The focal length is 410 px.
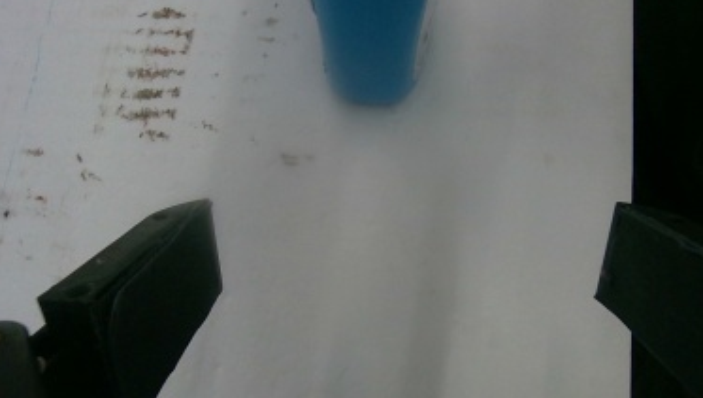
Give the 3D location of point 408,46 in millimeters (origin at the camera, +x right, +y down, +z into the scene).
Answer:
(22, -59, 156)

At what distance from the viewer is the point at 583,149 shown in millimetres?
192

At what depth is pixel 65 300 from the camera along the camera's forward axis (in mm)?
61

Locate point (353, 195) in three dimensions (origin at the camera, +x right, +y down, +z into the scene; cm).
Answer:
(0.1, -0.2, 19.3)

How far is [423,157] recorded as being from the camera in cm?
19.5

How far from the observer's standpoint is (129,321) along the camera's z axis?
6.7 cm

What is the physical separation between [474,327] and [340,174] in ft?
0.303

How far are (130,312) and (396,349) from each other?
0.134 meters

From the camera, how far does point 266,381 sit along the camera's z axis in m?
0.179

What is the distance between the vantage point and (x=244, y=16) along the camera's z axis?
0.705ft

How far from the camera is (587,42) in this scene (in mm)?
203

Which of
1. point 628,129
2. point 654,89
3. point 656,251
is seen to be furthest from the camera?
point 654,89

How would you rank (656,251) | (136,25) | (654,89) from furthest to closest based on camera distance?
(654,89)
(136,25)
(656,251)

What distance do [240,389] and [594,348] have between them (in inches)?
6.17

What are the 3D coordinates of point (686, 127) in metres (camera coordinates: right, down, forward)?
(0.279, -0.060, 0.326)

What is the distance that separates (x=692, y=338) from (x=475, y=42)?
17.5 cm

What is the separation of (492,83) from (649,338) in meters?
0.154

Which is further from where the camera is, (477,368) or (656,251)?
(477,368)

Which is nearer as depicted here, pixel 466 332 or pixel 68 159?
pixel 466 332

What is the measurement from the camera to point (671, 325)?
0.068 m

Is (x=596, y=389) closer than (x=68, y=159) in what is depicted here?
Yes

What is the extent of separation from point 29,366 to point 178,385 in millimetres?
141

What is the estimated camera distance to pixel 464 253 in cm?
18.6
